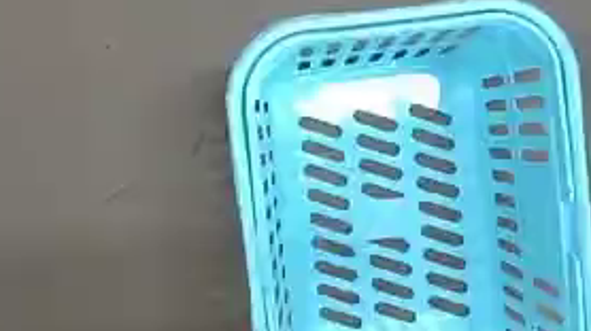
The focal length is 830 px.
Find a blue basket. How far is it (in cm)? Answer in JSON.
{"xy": [409, 141], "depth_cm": 61.4}
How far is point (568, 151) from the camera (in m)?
0.462
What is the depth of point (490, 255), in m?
0.610
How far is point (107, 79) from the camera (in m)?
0.621
